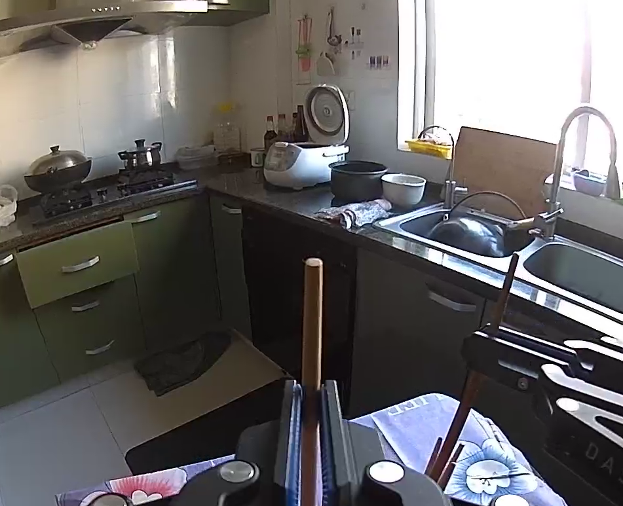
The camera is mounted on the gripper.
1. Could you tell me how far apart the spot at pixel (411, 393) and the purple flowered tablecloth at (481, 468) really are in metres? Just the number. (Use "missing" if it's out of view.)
0.64
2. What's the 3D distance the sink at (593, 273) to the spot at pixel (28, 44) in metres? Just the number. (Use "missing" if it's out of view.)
2.39
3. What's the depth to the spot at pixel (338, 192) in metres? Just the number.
1.40
